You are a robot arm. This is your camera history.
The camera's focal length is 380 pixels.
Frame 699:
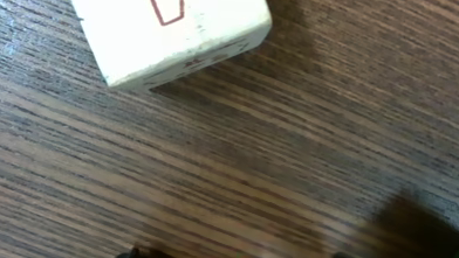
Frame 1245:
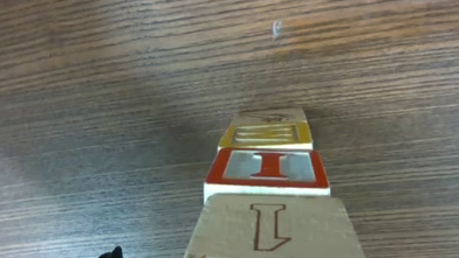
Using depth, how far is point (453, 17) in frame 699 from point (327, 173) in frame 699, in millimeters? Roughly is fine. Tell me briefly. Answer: Best guess: 51 mm.
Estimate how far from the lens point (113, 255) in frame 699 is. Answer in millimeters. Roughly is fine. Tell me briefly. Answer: It's roughly 98 mm from the lens.
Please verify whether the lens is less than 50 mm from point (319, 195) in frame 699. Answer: no
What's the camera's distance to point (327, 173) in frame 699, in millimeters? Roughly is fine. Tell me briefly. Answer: Looks like 98 mm.
